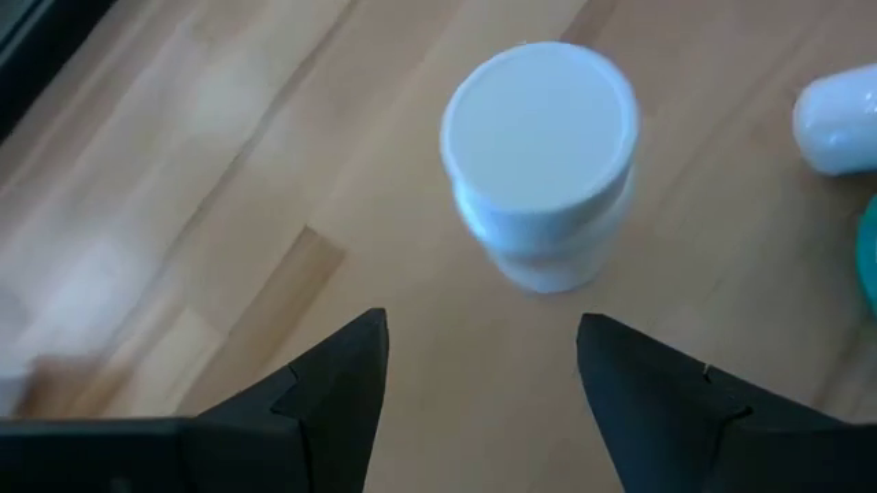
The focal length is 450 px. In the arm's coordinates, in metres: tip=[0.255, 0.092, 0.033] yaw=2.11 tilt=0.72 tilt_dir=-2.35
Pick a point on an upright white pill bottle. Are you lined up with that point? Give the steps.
Upright white pill bottle: at (540, 156)
Going straight down, the gripper lands at: (498, 346)
Error right in the image ≈ 0.016 m
Error up in the image ≈ 0.023 m
Image right, in the arm's axes = (cos(yaw), sin(yaw)) = (cos(2.11), sin(2.11)) = (-0.513, 0.858)
Image up, in the arm's axes = (-sin(yaw), cos(yaw)) = (-0.858, -0.513)
Move = error right × image right + error up × image up = 0.016 × (-0.513, 0.858) + 0.023 × (-0.858, -0.513) = (-0.028, 0.002) m
Goal = tip + move = (0.255, 0.092) + (-0.028, 0.002) = (0.227, 0.094) m
Distance to move = √((-0.028)² + 0.002²) = 0.028 m
Lined up (within 0.02 m)? 0.028 ≥ 0.02, so no
